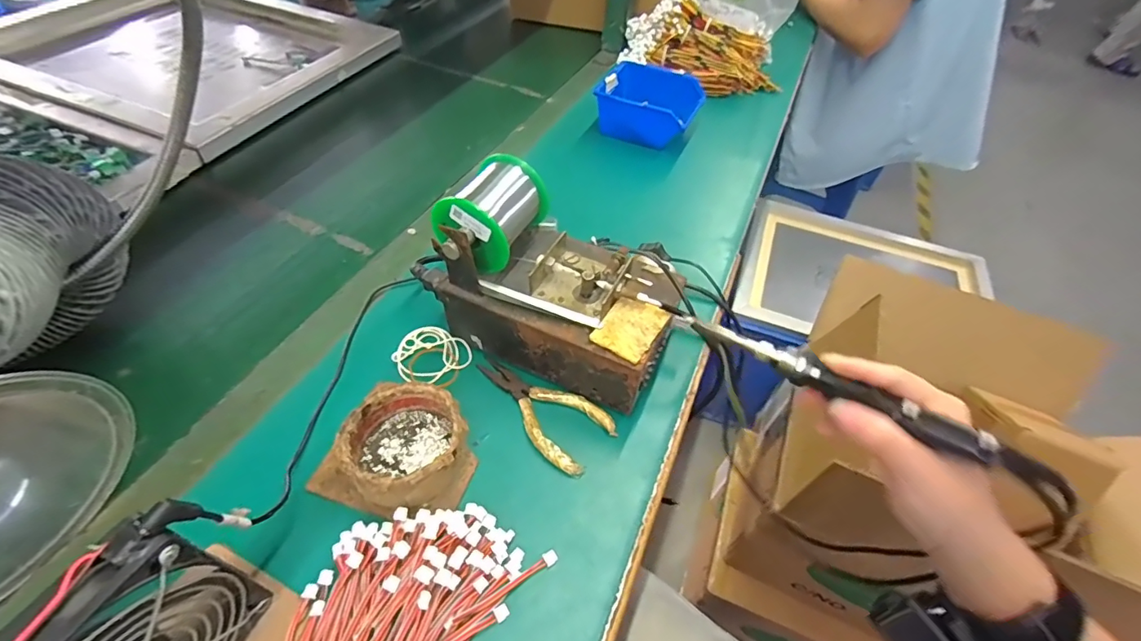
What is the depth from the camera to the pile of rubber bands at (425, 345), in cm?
44.1
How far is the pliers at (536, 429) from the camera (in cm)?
40.7
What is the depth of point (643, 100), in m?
0.69
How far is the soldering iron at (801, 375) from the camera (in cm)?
29.8
